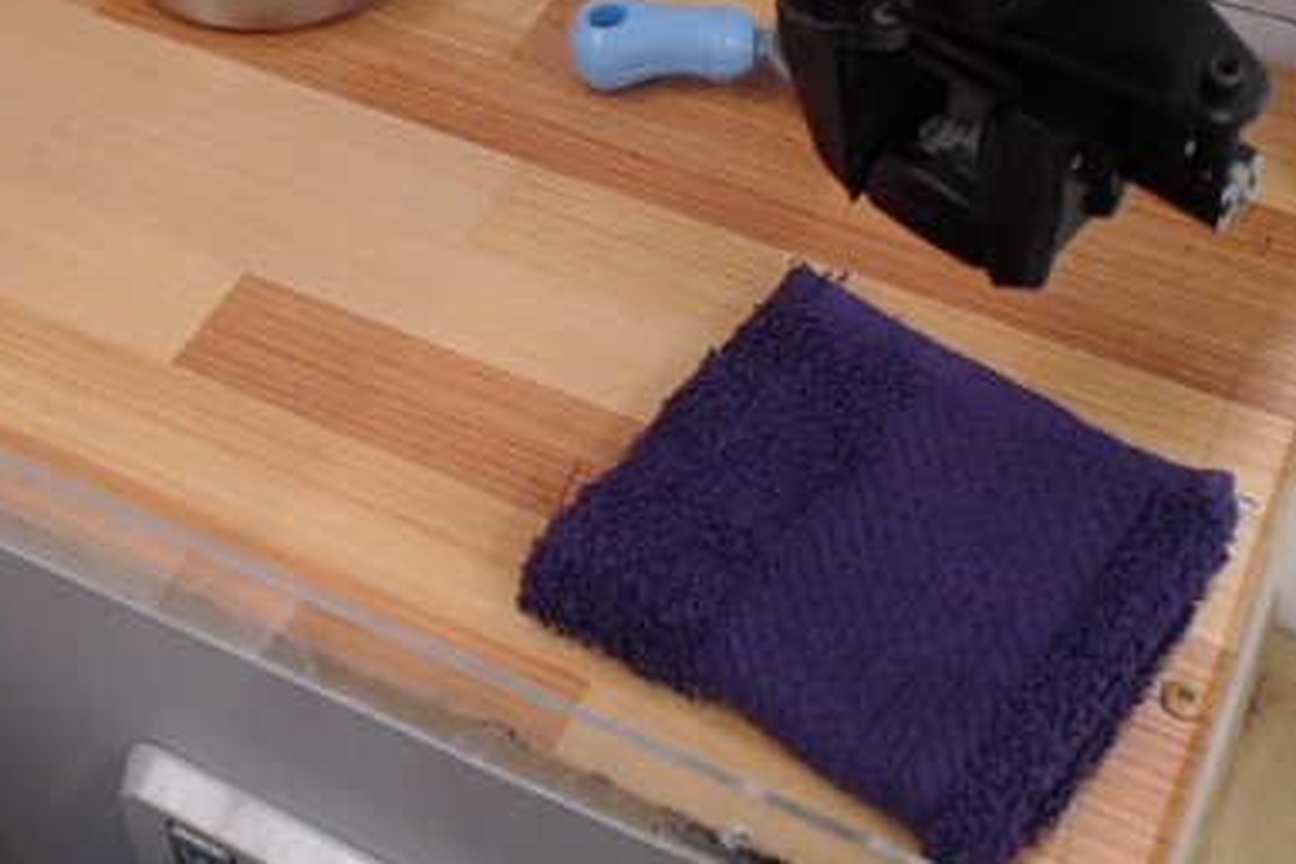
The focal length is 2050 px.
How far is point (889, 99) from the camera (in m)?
0.365
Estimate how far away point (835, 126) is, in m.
0.361
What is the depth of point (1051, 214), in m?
0.326
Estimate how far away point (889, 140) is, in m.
0.373
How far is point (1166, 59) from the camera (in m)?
0.298
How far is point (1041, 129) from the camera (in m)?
0.314
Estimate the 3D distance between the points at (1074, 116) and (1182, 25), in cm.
2.1
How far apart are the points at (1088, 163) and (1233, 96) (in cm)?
2.9
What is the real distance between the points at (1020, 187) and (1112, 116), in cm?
2.0
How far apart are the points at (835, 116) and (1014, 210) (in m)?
0.038
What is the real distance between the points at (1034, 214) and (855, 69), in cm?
4.0
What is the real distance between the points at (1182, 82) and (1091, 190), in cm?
3.3
